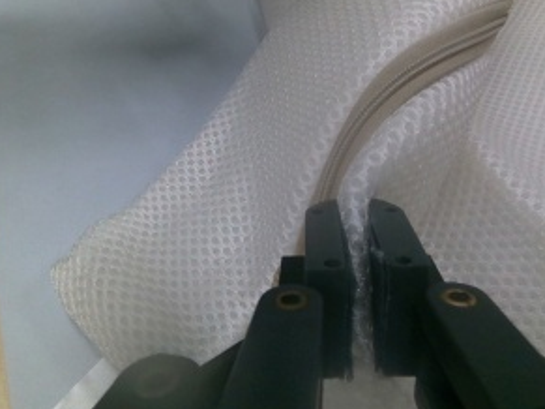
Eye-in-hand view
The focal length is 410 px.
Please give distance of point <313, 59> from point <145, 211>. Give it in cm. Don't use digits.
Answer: nine centimetres
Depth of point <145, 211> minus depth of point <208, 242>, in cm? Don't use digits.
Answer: two centimetres
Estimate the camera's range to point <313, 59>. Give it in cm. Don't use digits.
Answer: fifteen centimetres
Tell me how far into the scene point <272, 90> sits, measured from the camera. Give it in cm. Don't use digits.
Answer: sixteen centimetres
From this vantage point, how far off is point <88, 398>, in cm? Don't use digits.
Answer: fourteen centimetres
